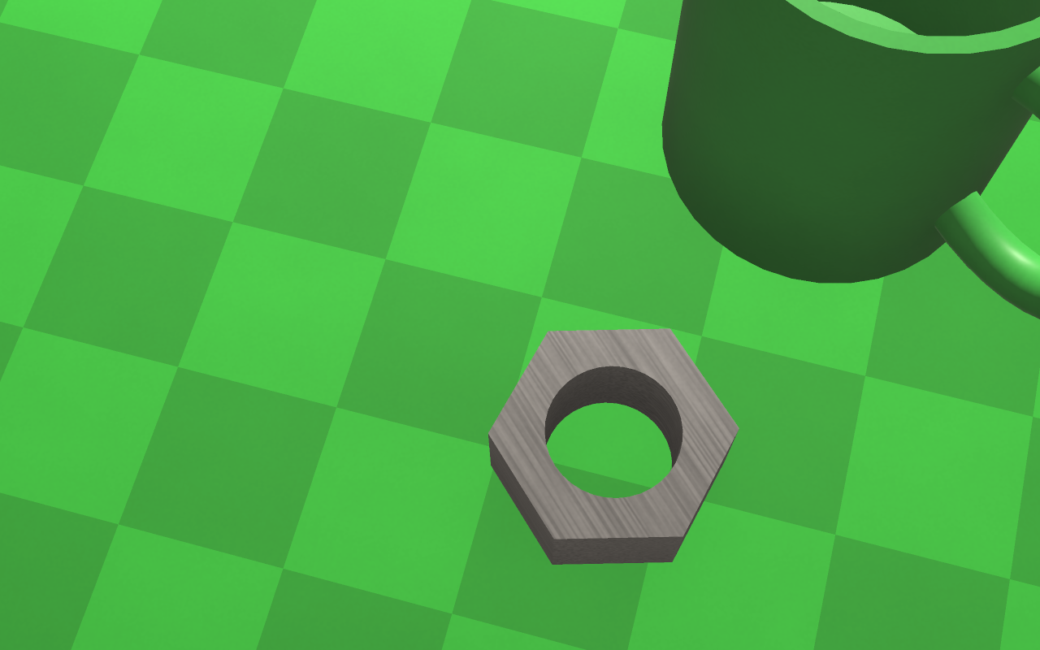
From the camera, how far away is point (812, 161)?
24.5cm

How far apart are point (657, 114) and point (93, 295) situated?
0.12m

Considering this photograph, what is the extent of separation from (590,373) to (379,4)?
0.10 m

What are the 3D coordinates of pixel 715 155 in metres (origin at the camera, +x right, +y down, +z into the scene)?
(0.036, -0.031, 0.266)

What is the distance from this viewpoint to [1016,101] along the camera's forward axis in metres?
0.23

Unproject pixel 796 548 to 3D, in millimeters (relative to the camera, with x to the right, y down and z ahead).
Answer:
(51, 42, 267)

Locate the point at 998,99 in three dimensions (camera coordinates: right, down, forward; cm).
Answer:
(7.5, -3.5, 22.6)

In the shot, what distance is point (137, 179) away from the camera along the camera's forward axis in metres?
0.30

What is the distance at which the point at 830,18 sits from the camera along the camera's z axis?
0.21 metres

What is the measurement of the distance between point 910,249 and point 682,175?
0.05 metres

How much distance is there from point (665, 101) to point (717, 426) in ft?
0.24

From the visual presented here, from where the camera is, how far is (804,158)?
24.5 centimetres

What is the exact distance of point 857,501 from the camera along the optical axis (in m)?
0.27

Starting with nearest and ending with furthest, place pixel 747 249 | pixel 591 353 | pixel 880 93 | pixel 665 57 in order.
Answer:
pixel 880 93, pixel 591 353, pixel 747 249, pixel 665 57

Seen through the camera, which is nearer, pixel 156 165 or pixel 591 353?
pixel 591 353

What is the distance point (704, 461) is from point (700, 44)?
72mm

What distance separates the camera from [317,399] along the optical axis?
0.28 meters

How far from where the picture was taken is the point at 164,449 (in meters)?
0.28

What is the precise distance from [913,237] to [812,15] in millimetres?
74

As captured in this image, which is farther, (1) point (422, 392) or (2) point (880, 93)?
(1) point (422, 392)

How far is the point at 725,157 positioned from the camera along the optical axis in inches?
10.33

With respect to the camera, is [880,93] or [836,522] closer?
[880,93]

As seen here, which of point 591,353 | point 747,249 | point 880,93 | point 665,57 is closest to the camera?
point 880,93
